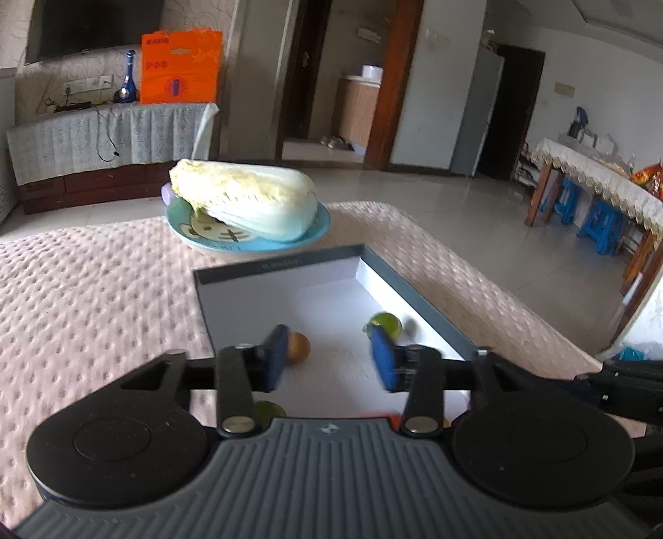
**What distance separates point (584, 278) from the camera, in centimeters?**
171.1 cm

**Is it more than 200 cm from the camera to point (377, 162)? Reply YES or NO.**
YES

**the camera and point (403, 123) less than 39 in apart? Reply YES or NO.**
NO

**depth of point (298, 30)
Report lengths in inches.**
63.6 in

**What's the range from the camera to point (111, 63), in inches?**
46.8 in

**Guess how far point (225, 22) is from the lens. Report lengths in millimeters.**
1400 mm

